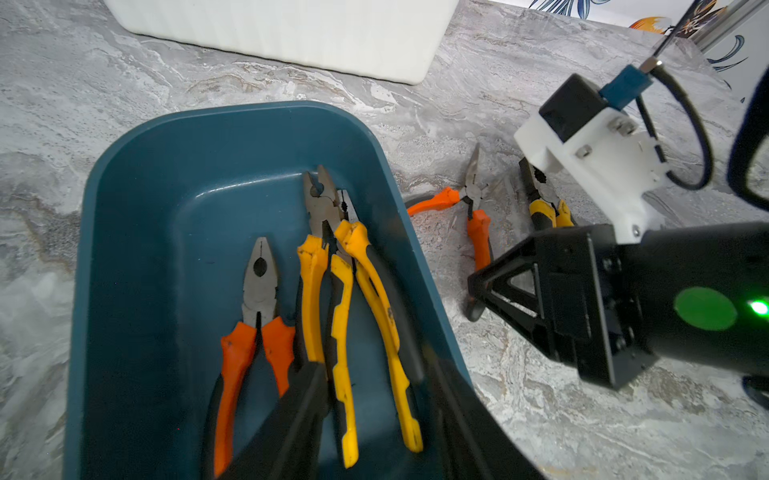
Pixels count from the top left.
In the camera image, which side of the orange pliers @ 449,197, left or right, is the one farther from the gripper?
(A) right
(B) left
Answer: (A)
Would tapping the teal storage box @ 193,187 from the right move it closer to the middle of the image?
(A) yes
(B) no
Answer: (B)
